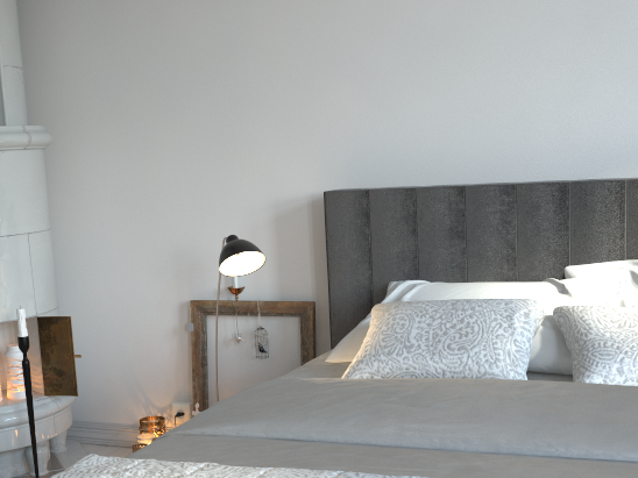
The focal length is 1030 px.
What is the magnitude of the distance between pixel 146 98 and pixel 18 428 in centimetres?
138

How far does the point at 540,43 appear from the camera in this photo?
3502 mm

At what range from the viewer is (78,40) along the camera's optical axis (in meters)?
4.18

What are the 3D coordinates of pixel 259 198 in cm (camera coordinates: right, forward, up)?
(-23, 395, 15)

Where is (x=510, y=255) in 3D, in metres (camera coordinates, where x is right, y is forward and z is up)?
(0.62, 3.44, -0.06)

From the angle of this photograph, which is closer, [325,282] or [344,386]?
[344,386]

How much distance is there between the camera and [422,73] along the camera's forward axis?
3661 millimetres

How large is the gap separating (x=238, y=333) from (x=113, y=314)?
604mm

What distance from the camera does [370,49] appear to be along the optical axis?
3722 mm

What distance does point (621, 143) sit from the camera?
344 centimetres

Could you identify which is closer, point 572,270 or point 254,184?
point 572,270

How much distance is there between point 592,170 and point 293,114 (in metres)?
1.08

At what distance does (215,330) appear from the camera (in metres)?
3.68

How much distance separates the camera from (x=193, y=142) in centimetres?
403

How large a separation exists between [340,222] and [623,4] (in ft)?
3.73

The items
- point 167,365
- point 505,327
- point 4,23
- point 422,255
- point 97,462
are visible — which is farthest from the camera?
point 167,365

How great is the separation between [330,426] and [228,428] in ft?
0.83

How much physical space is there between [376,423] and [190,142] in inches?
78.6

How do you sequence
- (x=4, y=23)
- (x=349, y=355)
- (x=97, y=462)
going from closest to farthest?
(x=97, y=462)
(x=349, y=355)
(x=4, y=23)

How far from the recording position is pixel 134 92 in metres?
4.10

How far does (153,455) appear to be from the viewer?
2303mm

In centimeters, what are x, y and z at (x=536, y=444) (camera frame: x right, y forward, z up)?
(45, 216, -43)

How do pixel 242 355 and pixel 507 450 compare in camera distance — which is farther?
pixel 242 355
